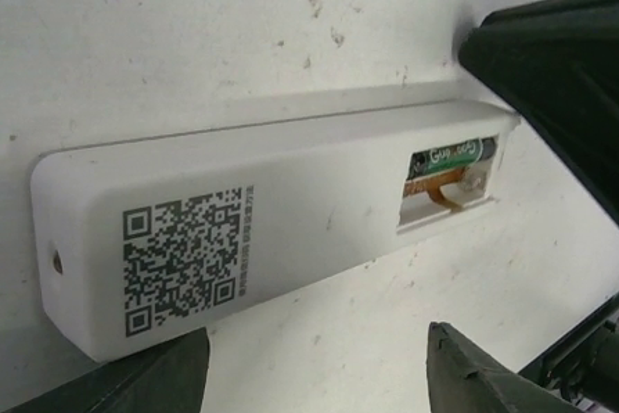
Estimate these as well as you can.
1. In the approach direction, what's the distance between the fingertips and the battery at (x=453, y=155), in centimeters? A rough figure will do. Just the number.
5
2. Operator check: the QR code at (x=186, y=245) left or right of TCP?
left
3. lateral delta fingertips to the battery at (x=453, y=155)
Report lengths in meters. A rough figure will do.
right: 0.04
